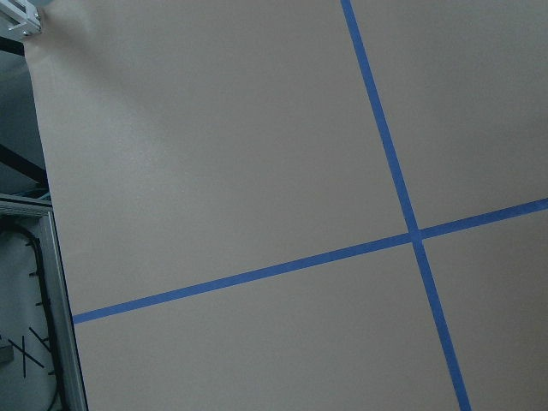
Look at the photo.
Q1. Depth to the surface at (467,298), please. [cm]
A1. 38.5 centimetres

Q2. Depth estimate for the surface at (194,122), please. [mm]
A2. 461 millimetres

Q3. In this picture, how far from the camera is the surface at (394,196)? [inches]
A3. 16.1 inches

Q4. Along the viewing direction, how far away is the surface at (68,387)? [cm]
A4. 124.2 centimetres

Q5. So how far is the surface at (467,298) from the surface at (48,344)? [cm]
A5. 131.5 centimetres

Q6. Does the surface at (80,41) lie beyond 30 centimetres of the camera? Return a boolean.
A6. true

